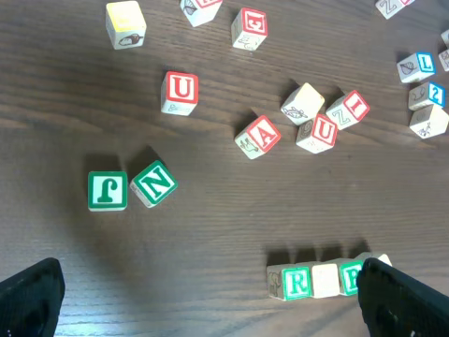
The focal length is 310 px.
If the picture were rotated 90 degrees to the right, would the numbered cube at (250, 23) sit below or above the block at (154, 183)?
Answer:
Below.
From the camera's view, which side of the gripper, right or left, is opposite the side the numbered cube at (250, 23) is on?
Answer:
Left.
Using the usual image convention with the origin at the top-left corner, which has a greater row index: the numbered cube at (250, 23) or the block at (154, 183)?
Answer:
The block.
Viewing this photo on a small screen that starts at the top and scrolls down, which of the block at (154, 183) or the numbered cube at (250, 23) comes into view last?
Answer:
The block.
